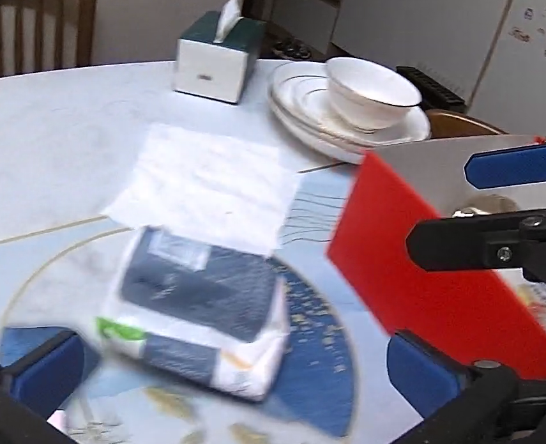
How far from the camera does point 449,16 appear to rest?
2.027m

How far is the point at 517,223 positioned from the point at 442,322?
18.0 cm

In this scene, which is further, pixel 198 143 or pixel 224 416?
pixel 198 143

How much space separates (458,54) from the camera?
6.715ft

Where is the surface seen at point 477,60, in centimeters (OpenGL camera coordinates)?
(95.4, 73.6, -197.5)

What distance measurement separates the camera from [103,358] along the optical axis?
28.7 centimetres

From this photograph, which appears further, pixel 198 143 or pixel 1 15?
pixel 1 15

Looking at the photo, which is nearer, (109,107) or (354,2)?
(109,107)

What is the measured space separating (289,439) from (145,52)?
4.140 feet

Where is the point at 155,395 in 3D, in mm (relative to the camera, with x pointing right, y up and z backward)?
(-72, -108, -277)

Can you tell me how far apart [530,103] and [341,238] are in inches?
72.99

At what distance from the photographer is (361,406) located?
12.00 inches

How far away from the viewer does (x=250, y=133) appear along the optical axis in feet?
1.777

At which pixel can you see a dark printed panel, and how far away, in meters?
[200, 306], 0.284 meters

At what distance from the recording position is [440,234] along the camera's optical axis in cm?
16.8

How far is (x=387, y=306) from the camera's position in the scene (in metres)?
0.355

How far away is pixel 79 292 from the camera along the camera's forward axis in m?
0.321

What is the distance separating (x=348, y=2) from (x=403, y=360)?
2.745 metres

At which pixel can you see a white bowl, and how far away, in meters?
(368,99), 0.480 meters
